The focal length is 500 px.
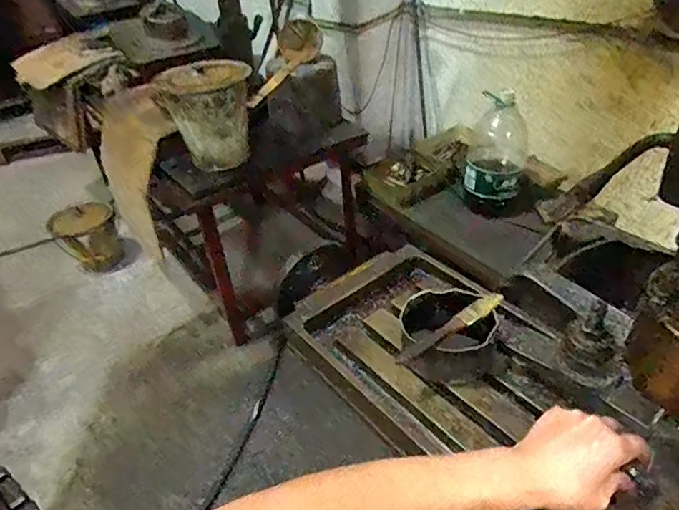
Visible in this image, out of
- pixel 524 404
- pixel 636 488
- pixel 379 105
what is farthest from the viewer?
pixel 379 105

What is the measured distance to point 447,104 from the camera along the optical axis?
6.921 ft

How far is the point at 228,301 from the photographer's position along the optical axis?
1.899m

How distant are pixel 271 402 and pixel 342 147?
0.875 meters

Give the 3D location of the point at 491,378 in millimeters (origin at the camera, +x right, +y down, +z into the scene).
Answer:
(174, 141, 571)

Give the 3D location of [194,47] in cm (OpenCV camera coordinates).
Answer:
(-46.0, -65.8, 161.7)

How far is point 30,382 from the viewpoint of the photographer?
1828mm

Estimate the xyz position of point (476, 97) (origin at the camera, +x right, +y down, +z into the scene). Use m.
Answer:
(0.551, -0.635, 2.014)

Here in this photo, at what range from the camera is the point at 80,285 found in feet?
6.893

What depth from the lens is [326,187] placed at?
2.540 meters

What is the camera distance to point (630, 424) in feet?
1.555

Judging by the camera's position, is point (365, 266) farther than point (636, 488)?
Yes

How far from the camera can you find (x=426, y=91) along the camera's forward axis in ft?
6.867

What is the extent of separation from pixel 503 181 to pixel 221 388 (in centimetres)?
112.3

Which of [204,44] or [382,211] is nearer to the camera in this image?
[204,44]

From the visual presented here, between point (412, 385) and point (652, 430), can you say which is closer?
point (652, 430)

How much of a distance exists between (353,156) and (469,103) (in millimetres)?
650

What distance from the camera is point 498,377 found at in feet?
1.872

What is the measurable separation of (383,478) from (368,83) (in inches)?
79.77

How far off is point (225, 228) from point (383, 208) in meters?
0.853

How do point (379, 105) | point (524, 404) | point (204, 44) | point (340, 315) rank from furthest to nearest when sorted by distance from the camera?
point (379, 105)
point (204, 44)
point (340, 315)
point (524, 404)

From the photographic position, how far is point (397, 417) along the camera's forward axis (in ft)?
1.813

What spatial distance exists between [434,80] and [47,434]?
6.098ft
